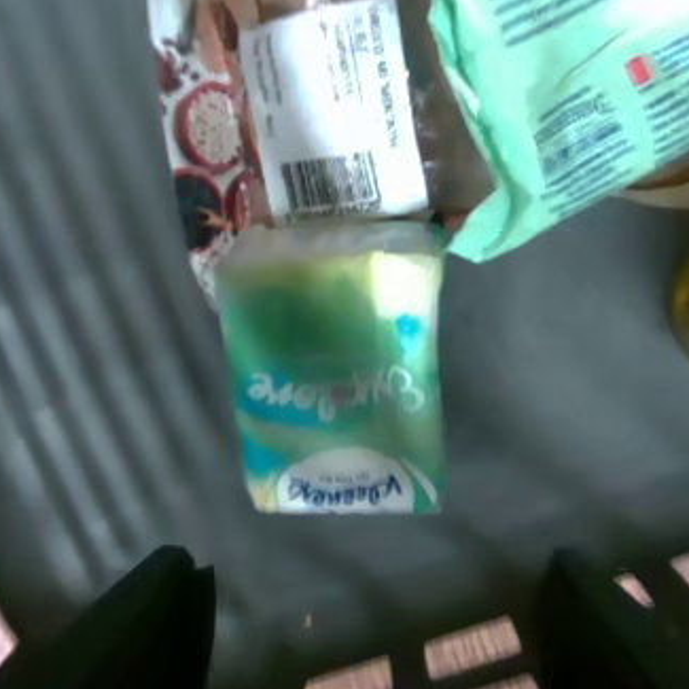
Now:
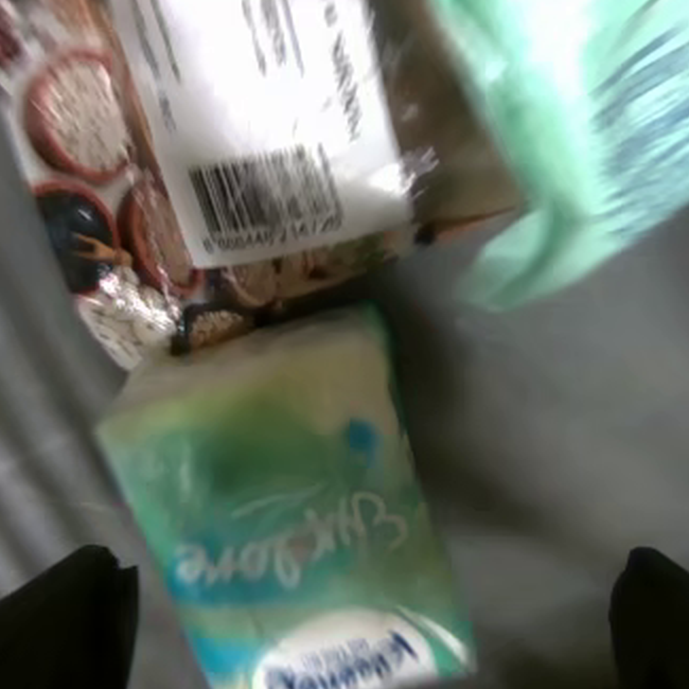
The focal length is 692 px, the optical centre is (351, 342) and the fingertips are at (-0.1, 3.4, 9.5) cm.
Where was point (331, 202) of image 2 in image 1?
[374, 190]
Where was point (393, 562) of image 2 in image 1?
[405, 423]
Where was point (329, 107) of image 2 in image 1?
[377, 126]
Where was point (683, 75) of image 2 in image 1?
[599, 113]
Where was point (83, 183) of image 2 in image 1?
[206, 171]
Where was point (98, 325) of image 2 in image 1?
[203, 275]
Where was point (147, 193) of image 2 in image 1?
[248, 182]
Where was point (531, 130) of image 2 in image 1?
[496, 140]
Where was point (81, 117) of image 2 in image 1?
[209, 127]
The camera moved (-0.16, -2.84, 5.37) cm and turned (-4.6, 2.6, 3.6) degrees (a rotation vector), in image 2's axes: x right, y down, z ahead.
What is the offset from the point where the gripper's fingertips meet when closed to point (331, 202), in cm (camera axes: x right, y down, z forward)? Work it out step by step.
In image 1: (374, 190)
Lens distortion: small
Without the rotation = (374, 190) rotated by (4.6, -2.6, -3.6) degrees = (331, 130)
Disparity in y = 130 - 202 = -72 px
Pixels from centre = 130 - 342 = -212 px
Depth = (focal length · move down - pixels from centre · move ahead) / disparity = (692 · (-2.84) - (-212) · 5.37) / (-72) = (-1965.28 - (-1138.44)) / (-72) = -826.84 / (-72) = 11.5 cm
Right of the camera = (x - centre x) · depth / focal length = (331 - 351) · 11.5 / 692 = -0.3 cm
Down from the camera = (y - centre y) · depth / focal length = (202 - 342) · 11.5 / 692 = -2.3 cm
From the fingertips = (right, down, depth) - fingertips = (-0.3, -2.3, 11.5) - (-0.1, 3.4, 9.5) = (-0.2, -5.7, 2.0) cm
If I closed now, would that point be between the fingertips? no
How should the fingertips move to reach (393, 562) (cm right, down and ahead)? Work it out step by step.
In image 1: (405, 423)
Lens distortion: small
Without the rotation = (405, 423) rotated by (4.6, -2.6, -3.6) degrees = (376, 364)
Disparity in y = 364 - 562 = -198 px
Pixels from centre = 364 - 342 = 22 px
Depth = (focal length · move down - pixels from centre · move ahead) / disparity = (692 · (-2.84) - 22 · 5.37) / (-198) = (-1965.28 - 118.14) / (-198) = -2083.42 / (-198) = 10.5 cm
Right of the camera = (x - centre x) · depth / focal length = (393 - 351) · 10.5 / 692 = 0.6 cm
Down from the camera = (y - centre y) · depth / focal length = (562 - 342) · 10.5 / 692 = 3.3 cm
From the fingertips = (right, down, depth) - fingertips = (0.6, 3.3, 10.5) - (-0.1, 3.4, 9.5) = (0.7, -0.1, 1.0) cm
If I closed now, would that point be between the fingertips? maybe
